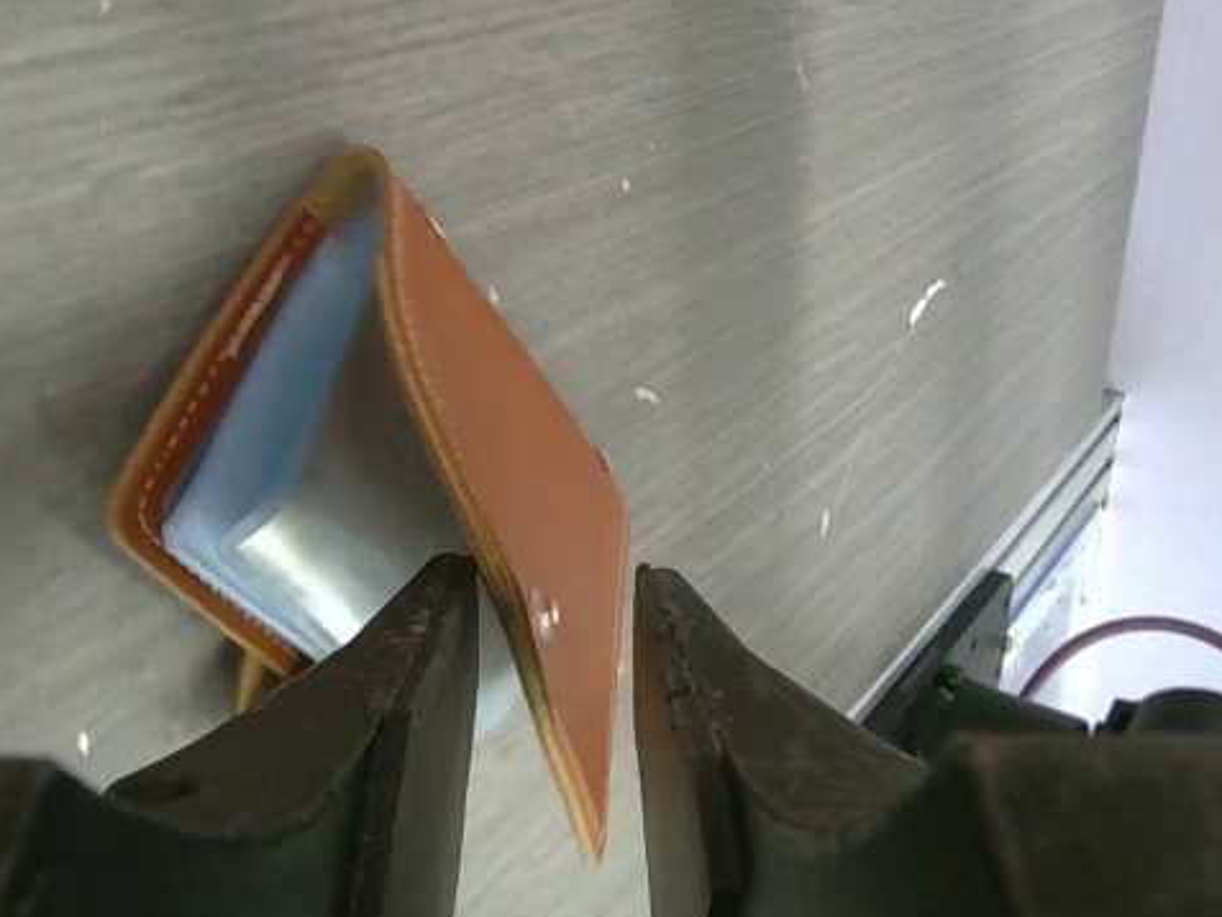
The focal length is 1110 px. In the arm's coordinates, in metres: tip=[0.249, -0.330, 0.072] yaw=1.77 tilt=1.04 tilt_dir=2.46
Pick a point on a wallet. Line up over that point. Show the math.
Wallet: at (362, 441)
Where the gripper would land: (535, 578)
Error right in the image ≈ -0.004 m
Error up in the image ≈ 0.015 m
Image right, in the arm's axes = (cos(yaw), sin(yaw)) = (cos(1.77), sin(1.77)) = (-0.198, 0.980)
Image up, in the arm's axes = (-sin(yaw), cos(yaw)) = (-0.980, -0.198)
Move = error right * image right + error up * image up = -0.004 * (-0.198, 0.980) + 0.015 * (-0.980, -0.198) = (-0.014, -0.007) m
New position = tip + move = (0.249, -0.330) + (-0.014, -0.007) = (0.235, -0.337) m
Distance to move = sqrt((-0.014)^2 + (-0.007)^2) = 0.016 m
Lined up before moving (within 0.02 m)? 0.016 < 0.02, so yes
